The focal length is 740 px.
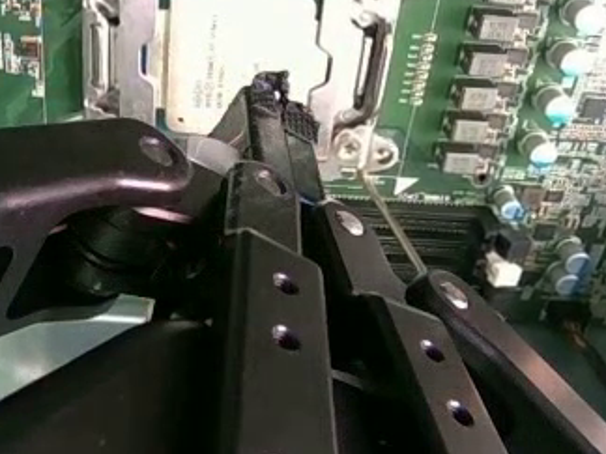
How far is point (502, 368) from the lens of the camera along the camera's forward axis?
0.109 metres

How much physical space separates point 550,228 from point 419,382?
172mm

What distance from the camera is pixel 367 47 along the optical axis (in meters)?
0.202

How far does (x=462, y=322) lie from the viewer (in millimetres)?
114

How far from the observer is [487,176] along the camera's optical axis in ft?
0.771

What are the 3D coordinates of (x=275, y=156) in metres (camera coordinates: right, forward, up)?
(-0.005, 0.143, 0.014)

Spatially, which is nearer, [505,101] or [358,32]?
[358,32]

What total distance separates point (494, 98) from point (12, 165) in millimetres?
154

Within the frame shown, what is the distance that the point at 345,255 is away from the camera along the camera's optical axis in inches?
4.60

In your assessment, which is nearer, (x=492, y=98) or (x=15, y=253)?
(x=15, y=253)

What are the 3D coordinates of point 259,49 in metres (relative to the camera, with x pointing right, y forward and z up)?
(-0.012, 0.195, 0.047)

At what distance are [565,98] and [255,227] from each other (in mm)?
135

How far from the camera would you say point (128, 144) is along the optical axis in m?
0.107

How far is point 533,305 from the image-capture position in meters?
0.268

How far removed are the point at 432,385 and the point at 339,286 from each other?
0.082ft

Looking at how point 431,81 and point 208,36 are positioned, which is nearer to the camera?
point 208,36

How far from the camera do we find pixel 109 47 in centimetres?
19.2
